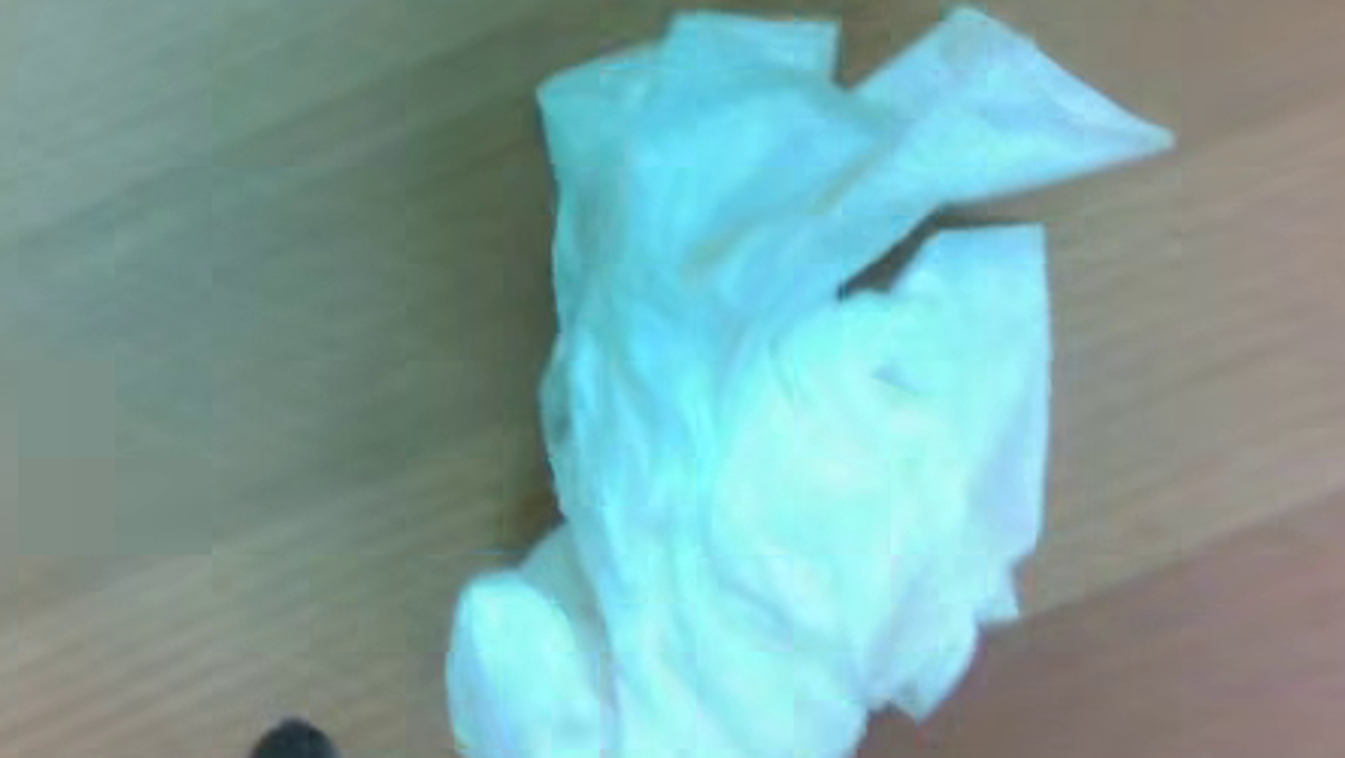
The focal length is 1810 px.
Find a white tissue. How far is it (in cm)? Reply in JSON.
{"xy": [801, 474], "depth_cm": 16.9}
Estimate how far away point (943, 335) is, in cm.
17.9
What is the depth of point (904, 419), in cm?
17.4
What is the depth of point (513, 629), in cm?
16.8
